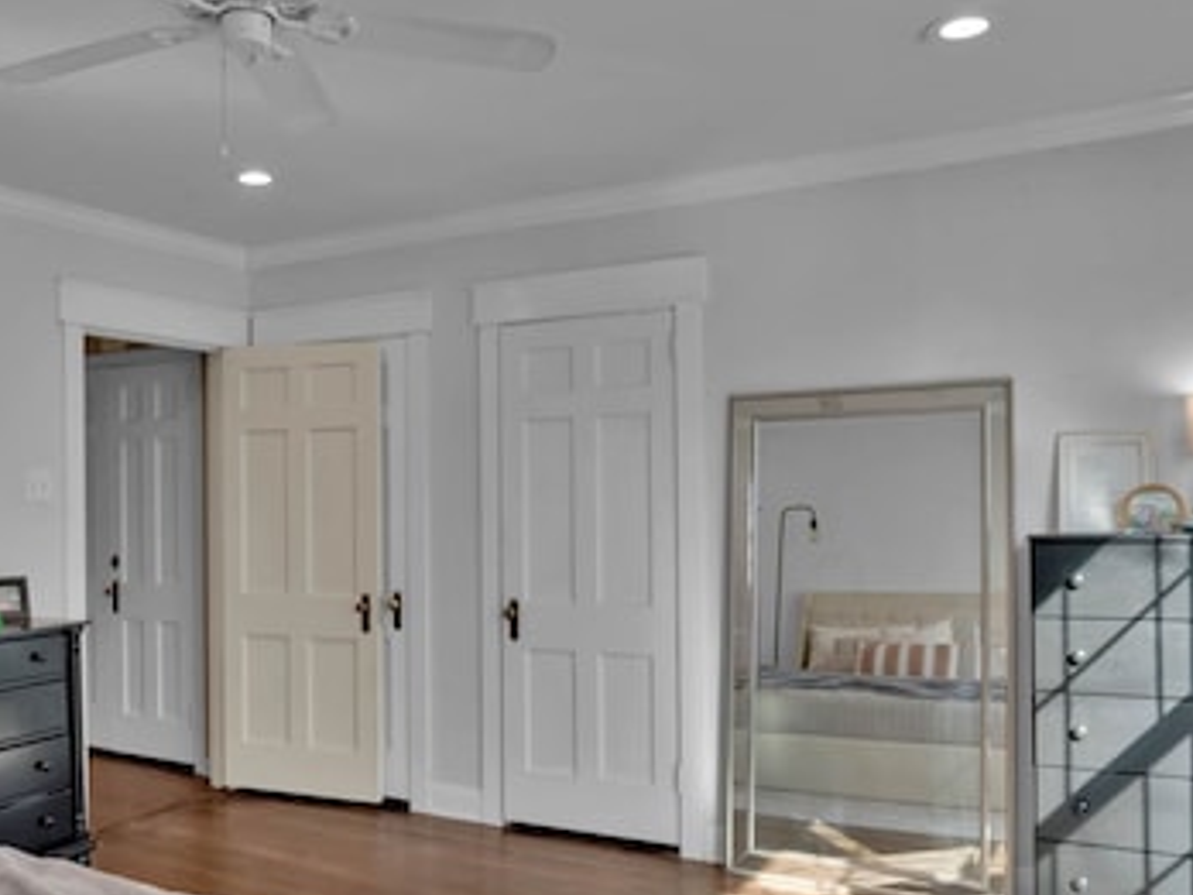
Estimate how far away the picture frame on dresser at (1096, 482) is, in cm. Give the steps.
Opposite edges: (1102, 432), (1102, 532)
Actual span ≈ 32.3 cm
Apparent span = 532 - 432 = 100 px
Focal length ≈ 1140 px
Distance = focal length × actual span / apparent span = 1140 × 32.3 / 100 = 368.2 cm
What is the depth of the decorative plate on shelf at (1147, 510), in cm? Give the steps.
Opposite edges: (1114, 507), (1188, 508)
Actual span ≈ 22.7 cm
Apparent span = √((1188 - 1114)² + (508 - 507)²) = 74 px
Distance = focal length × actual span / apparent span = 1140 × 22.7 / 74 = 349.7 cm
